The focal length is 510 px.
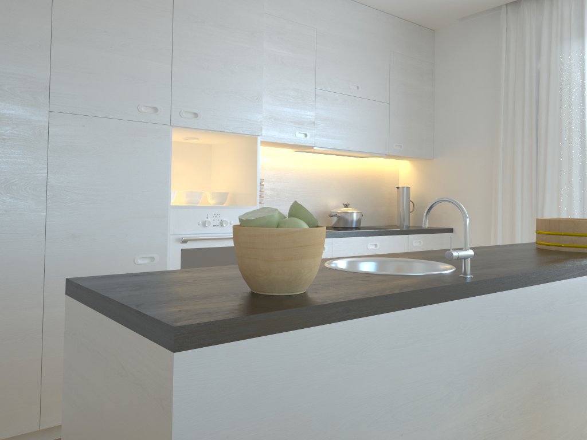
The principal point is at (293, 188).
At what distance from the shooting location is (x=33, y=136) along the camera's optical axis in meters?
2.30

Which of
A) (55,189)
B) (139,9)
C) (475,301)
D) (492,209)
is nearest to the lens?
(475,301)

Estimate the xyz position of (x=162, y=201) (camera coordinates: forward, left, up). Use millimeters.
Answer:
(2679, 692, -74)

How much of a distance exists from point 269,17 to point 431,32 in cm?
181

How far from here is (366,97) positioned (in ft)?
13.0

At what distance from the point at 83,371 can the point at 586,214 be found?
3364mm

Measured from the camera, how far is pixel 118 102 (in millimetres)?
2541

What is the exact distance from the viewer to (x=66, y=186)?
2380mm

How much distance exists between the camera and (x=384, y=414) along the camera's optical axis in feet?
3.52

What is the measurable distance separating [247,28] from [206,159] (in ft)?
3.11

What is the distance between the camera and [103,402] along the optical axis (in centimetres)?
101

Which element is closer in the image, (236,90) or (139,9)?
(139,9)

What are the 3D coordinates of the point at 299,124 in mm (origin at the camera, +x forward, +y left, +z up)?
(3536, -42, 442)

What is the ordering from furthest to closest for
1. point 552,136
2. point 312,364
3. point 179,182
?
point 552,136 → point 179,182 → point 312,364

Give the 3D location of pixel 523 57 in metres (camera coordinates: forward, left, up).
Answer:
(3.83, -1.73, 0.98)

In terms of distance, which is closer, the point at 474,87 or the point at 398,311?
the point at 398,311

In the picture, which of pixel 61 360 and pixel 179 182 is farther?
pixel 179 182

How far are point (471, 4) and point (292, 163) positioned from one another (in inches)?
73.0

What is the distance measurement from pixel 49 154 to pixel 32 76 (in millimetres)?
357

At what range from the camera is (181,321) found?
2.67 feet

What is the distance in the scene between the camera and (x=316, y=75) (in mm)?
3643

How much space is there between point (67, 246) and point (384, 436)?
6.00 ft

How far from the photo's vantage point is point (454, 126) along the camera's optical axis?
4346 millimetres
